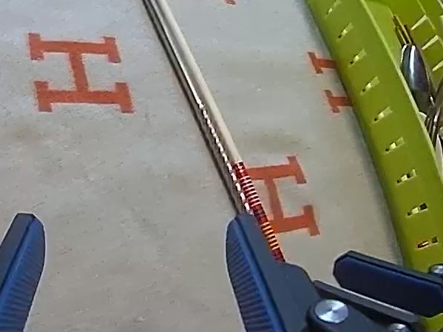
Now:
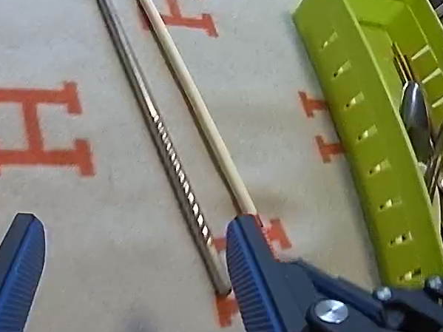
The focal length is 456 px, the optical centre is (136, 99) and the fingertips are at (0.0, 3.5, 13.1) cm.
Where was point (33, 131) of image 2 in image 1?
[79, 75]
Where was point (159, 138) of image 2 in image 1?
[186, 85]
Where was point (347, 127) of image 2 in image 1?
[353, 82]
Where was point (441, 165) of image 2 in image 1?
[442, 119]
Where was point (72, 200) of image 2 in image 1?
[114, 132]
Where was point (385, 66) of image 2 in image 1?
[386, 31]
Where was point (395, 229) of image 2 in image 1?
[400, 169]
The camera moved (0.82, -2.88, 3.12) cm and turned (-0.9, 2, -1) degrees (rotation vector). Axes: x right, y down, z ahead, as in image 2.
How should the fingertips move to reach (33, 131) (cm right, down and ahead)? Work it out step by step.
In image 1: (79, 75)
Lens distortion: small
Corrected for the turn = (79, 75) rotated by (0.9, -2, 1) degrees = (63, 67)
Disparity in y = 67 − 131 = -64 px
Pixels from centre = 67 − 99 = -32 px
Depth = (focal length × move down − pixels from centre × move ahead) ÷ disparity = (456 × (-2.88) − (-32) × 3.12) ÷ (-64) = (-1313.28 − (-99.84)) ÷ (-64) = -1213.44 ÷ (-64) = 19.0 cm
Right of the camera ≈ -4.4 cm
Down from the camera ≈ 1.4 cm
From the fingertips = (right, down, depth) − fingertips = (-4.4, 1.4, 19.0) − (0.0, 3.5, 13.1) = (-4.4, -2.1, 5.9) cm
Between the fingers? no
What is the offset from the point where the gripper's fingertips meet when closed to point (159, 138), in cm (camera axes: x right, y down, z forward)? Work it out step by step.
In image 1: (186, 85)
Lens distortion: small
Corrected for the turn = (186, 85) rotated by (0.9, -2, 1) degrees = (170, 79)
Disparity in y = 79 − 138 = -59 px
Pixels from centre = 79 − 99 = -20 px
Depth = (focal length × move down − pixels from centre × move ahead) ÷ disparity = (456 × (-2.88) − (-20) × 3.12) ÷ (-59) = (-1313.28 − (-62.4)) ÷ (-59) = -1250.88 ÷ (-59) = 21.2 cm
Right of the camera = (x − centre x) × depth ÷ focal length = (159 − 136) × 21.2 ÷ 456 = 1.1 cm
Down from the camera = (y − centre y) × depth ÷ focal length = (138 − 99) × 21.2 ÷ 456 = 1.8 cm
From the fingertips = (right, down, depth) − fingertips = (1.1, 1.8, 21.2) − (0.0, 3.5, 13.1) = (1.1, -1.7, 8.1) cm
Between the fingers? no
